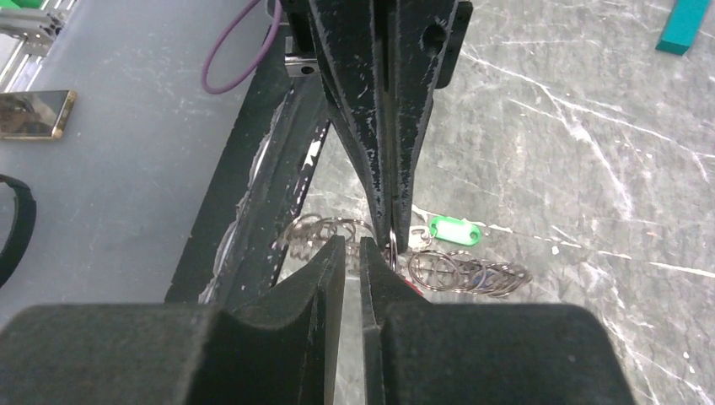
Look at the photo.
The forward offset of the green-tagged key from the gripper's fingertips along the gripper's axis is 13 cm.
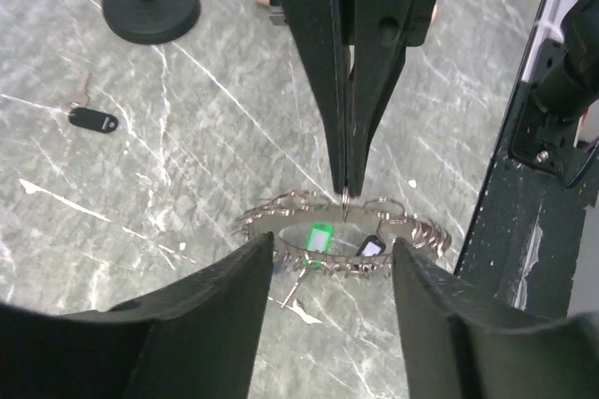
The forward offset of the black-tagged key located at (x=91, y=120) from the gripper's fingertips along the gripper's axis is 22 cm.
